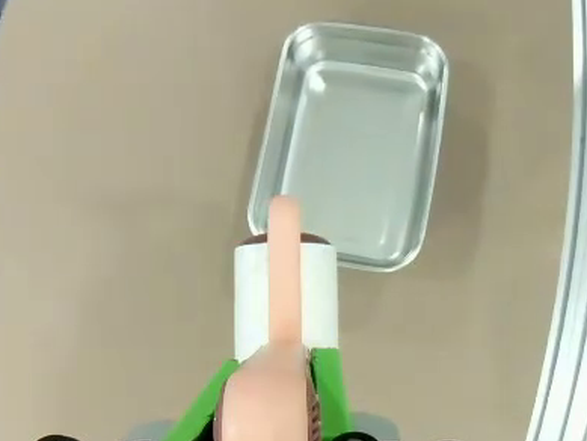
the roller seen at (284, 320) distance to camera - 0.161 meters.
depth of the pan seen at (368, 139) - 0.445 meters.
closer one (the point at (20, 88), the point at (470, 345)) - The point at (470, 345).
